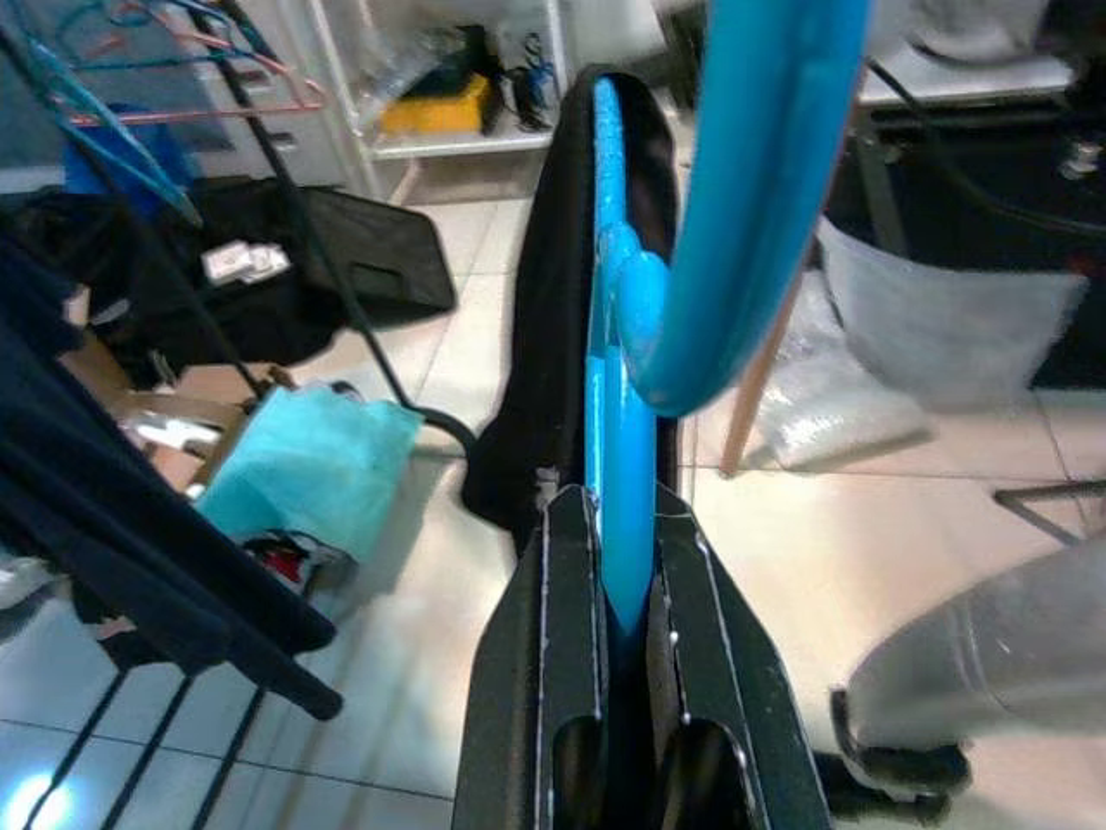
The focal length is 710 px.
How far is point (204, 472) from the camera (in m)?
1.192
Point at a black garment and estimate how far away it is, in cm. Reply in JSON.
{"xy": [82, 493], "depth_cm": 56.3}
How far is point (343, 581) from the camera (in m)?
1.167
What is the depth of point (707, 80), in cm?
6.2
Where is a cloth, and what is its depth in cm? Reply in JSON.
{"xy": [317, 453], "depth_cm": 108.1}
